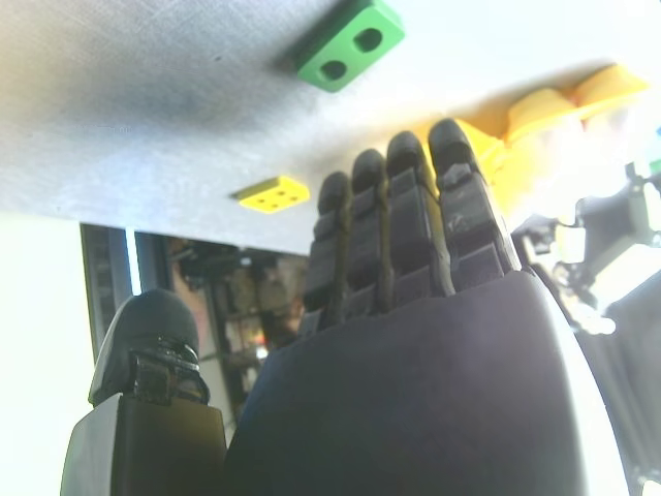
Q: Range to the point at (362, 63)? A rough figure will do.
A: 0.14 metres
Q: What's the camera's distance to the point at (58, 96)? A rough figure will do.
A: 0.13 metres
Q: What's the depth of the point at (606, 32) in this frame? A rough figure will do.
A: 0.17 metres
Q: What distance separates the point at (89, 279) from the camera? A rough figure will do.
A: 0.39 metres
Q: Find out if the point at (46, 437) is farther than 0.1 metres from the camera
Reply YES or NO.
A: YES
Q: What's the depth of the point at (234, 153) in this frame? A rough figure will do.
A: 0.20 metres
